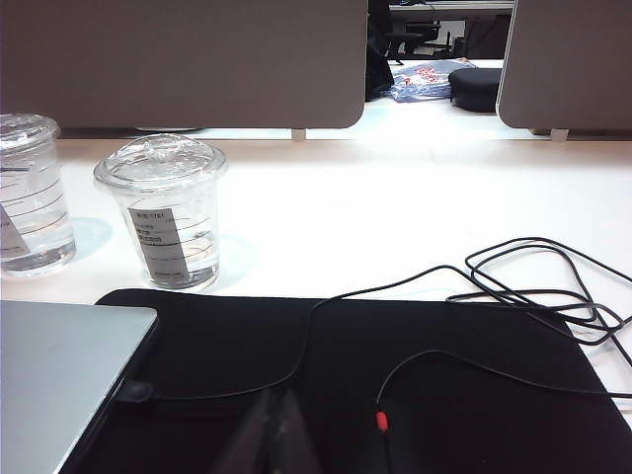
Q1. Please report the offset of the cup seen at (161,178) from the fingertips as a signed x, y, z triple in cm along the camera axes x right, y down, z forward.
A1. (-10.4, -7.8, 22.3)

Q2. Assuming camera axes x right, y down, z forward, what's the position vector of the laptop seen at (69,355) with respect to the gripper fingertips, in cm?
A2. (-14.8, 3.7, 18.5)

